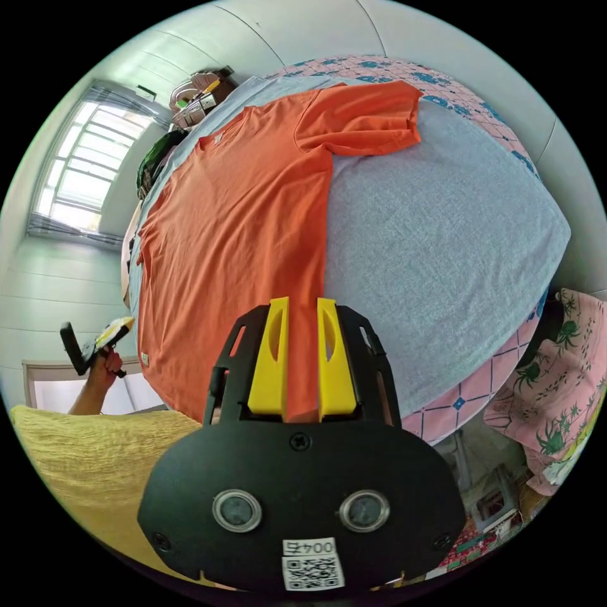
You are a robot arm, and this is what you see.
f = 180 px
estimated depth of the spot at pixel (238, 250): 204 mm
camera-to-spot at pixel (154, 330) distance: 317 mm
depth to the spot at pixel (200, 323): 234 mm
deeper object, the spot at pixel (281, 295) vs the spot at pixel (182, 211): The spot at pixel (182, 211)
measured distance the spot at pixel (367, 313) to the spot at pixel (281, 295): 81 mm
